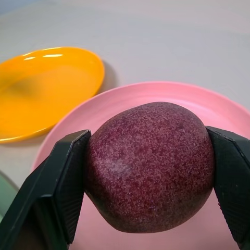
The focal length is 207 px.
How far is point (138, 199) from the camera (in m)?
0.072
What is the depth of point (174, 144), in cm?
7.8
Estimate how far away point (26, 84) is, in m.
0.318
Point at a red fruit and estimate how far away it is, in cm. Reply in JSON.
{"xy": [150, 165], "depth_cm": 7.4}
